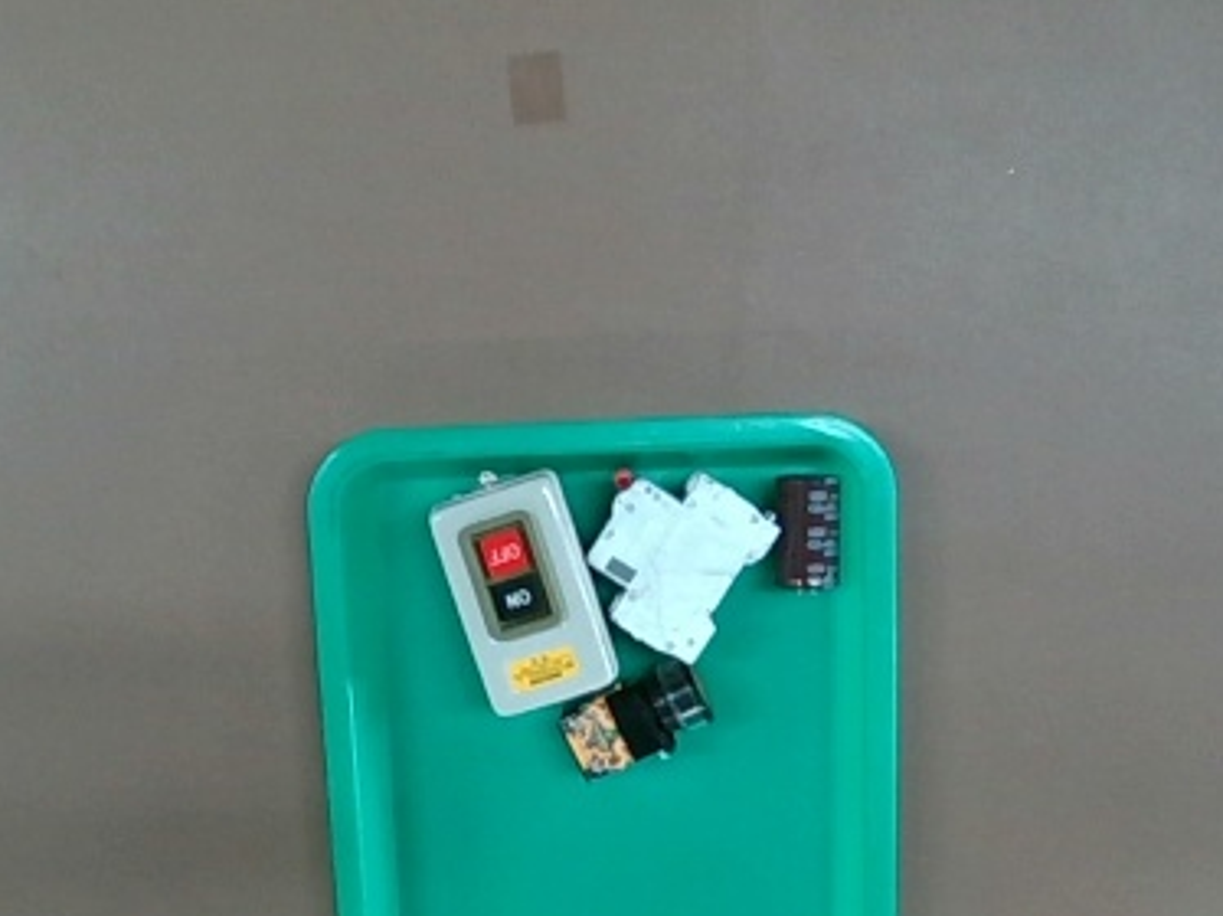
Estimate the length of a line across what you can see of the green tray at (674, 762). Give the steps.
Real size ≈ 26.5 cm
Edge pixels: (329, 773), (894, 756)
Apparent size = √((894 - 329)² + (773 - 756)²) = 565 px
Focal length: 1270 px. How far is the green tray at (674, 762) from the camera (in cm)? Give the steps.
Depth = focal length · real size / apparent size = 1270 · 26.5 / 565 = 59.6 cm
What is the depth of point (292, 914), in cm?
63.4
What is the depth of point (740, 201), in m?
0.568
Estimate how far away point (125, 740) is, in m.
0.620
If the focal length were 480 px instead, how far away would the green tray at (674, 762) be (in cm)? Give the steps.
Depth = focal length · real size / apparent size = 480 · 26.5 / 565 = 22.5 cm
